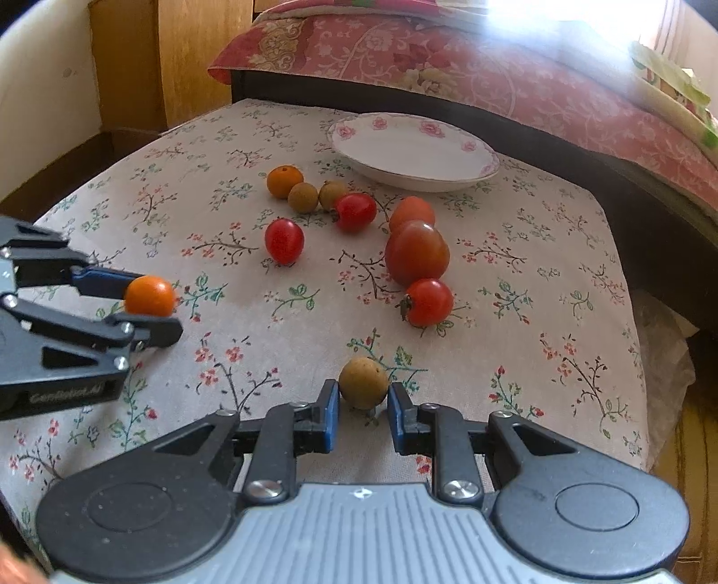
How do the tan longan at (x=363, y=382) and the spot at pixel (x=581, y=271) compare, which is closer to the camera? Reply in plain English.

The closer one is the tan longan at (x=363, y=382).

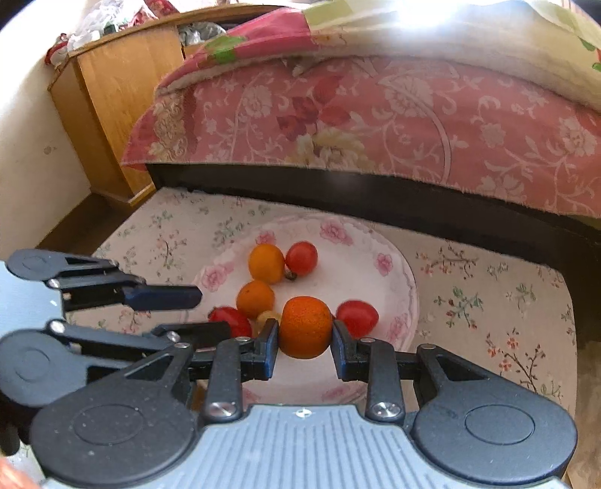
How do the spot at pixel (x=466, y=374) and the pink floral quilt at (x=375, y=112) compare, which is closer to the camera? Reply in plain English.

The closer one is the spot at pixel (x=466, y=374).

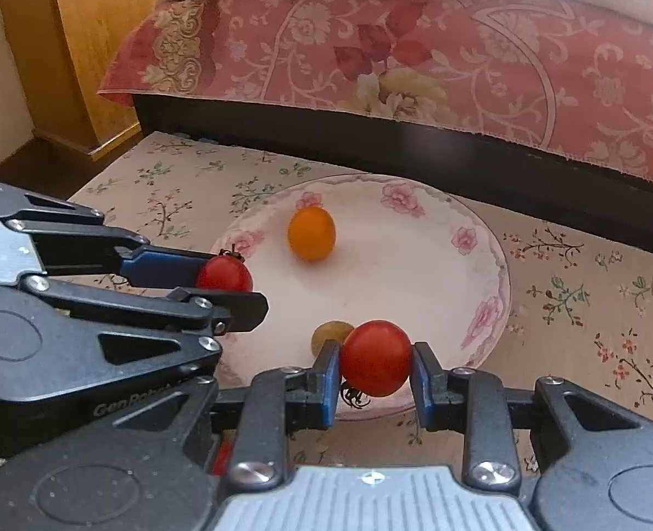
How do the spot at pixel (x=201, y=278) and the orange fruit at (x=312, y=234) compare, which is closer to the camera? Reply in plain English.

The closer one is the spot at pixel (x=201, y=278).

